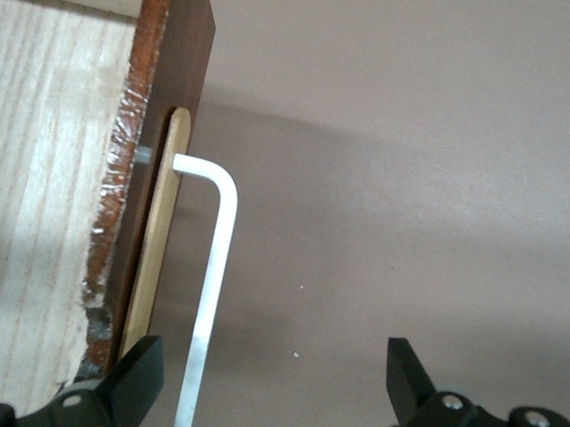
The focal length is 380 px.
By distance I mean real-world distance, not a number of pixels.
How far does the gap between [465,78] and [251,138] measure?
19.3cm

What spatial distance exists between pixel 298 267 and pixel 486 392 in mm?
190

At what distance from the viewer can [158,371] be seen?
0.148m

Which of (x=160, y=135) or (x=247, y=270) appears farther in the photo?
(x=247, y=270)

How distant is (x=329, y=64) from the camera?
0.325m

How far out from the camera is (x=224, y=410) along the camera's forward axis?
0.310 meters

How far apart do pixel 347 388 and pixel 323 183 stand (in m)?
0.169

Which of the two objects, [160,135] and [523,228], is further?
[523,228]

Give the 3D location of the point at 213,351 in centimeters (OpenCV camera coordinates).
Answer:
(-5.8, 11.2, 31.2)

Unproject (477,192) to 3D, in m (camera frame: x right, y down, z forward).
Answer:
(0.165, -0.018, 0.320)

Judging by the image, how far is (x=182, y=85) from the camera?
0.517 feet

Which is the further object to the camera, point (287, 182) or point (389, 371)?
point (287, 182)

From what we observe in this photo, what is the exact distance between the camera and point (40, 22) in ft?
0.657

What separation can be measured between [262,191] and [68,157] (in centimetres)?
15.2

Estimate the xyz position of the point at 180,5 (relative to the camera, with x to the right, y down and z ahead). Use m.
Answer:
(-0.038, -0.075, 0.138)

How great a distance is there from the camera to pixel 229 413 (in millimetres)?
310

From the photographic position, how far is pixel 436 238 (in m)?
0.318

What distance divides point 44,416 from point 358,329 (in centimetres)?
24.8

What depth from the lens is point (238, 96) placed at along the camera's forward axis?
0.323 m

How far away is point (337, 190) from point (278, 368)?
0.505 ft

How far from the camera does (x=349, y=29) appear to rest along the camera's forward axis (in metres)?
0.327
